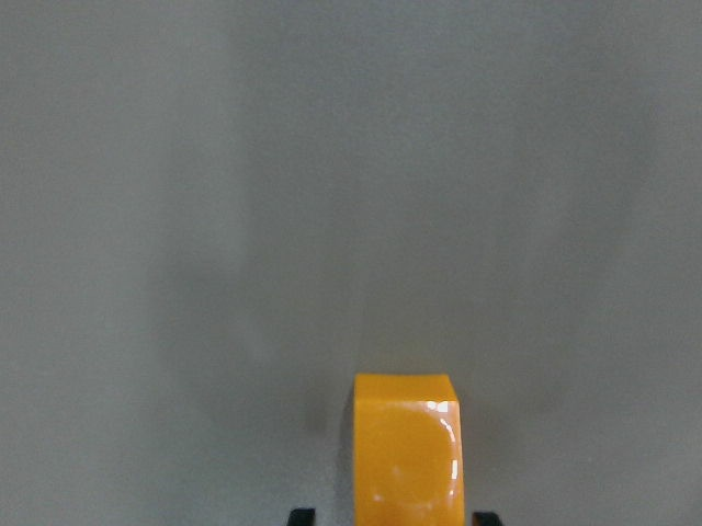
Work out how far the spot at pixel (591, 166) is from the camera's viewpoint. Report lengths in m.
0.155
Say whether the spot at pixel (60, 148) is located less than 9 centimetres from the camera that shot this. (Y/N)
N
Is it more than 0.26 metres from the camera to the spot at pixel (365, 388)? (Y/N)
N
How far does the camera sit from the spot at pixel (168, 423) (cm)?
17.2
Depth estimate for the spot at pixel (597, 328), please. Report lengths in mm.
164
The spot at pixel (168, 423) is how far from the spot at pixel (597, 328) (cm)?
14.6
